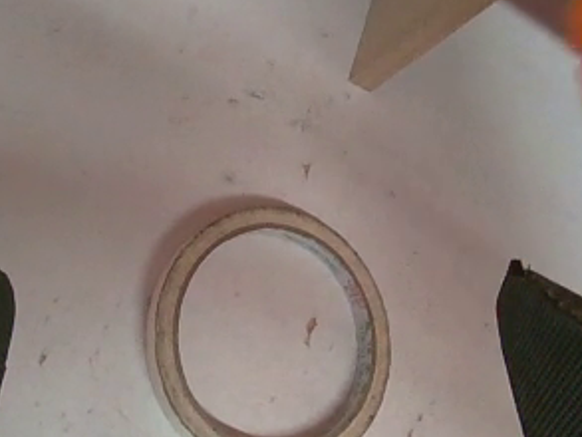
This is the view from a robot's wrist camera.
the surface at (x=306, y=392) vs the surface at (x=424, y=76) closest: the surface at (x=306, y=392)
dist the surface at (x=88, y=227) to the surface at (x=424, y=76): 17.2 centimetres
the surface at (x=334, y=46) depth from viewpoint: 33.2 centimetres
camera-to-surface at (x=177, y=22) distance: 29.7 centimetres
